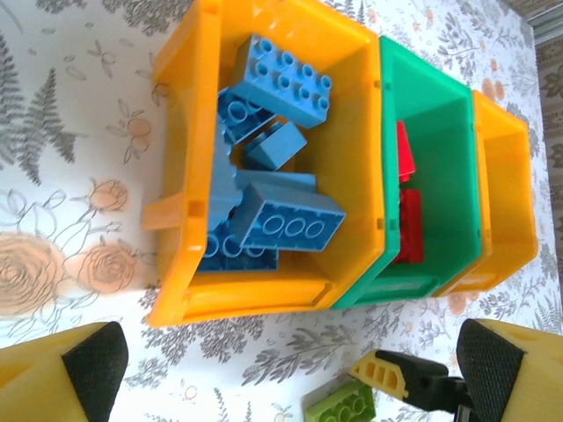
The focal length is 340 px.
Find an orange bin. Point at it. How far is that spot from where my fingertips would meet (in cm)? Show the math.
Where the fingertips would meet: at (291, 336), depth ≈ 9.4 cm
Orange bin: at (510, 201), depth ≈ 36.0 cm
Ahead = object depth − fingertip depth = 36.0 − 9.4 = 26.6 cm
Right of the fingertips ≈ 23.8 cm
Down from the fingertips ≈ -4.5 cm
Distance = √(ahead² + right² + down²) = √(26.6² + 23.8² + (-4.5)²) = 36.0 cm
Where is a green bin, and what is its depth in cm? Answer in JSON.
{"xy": [439, 132], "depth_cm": 30.0}
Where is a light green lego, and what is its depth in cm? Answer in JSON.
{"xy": [341, 404], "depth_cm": 26.5}
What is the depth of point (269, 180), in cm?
20.9
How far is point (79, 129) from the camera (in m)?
0.184
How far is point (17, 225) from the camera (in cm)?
16.5
